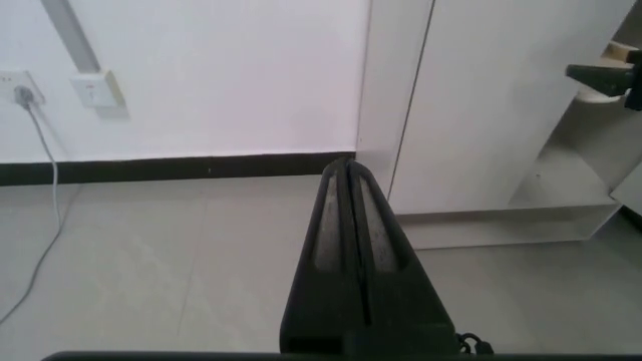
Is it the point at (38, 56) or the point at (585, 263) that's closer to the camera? point at (38, 56)
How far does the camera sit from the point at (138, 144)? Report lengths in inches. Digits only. 25.7
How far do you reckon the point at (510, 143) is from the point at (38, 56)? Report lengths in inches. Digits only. 29.3
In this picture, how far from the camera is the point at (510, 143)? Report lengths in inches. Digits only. 17.7
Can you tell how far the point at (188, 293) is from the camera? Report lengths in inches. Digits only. 21.8
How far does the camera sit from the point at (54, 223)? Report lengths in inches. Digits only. 25.1
